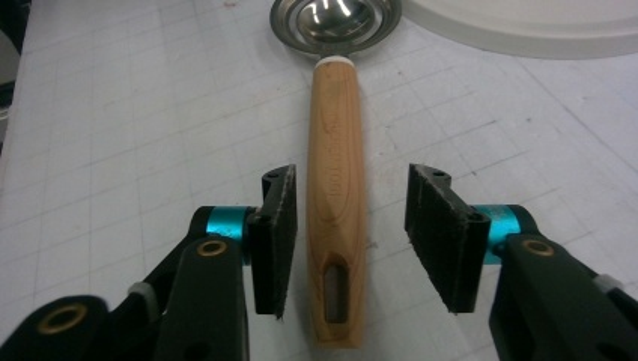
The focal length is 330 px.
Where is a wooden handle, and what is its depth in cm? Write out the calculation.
Pixel: (336, 214)
Endpoints: (307, 202), (364, 202)
Span in the image = 364 - 307 = 57 px
True span ~ 2.2 cm
Distance = focal length * true span / span in the image = 330 * 2.2 / 57 = 12.7 cm
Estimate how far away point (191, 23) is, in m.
0.216
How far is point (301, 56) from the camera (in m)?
0.186
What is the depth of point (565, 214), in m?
0.125
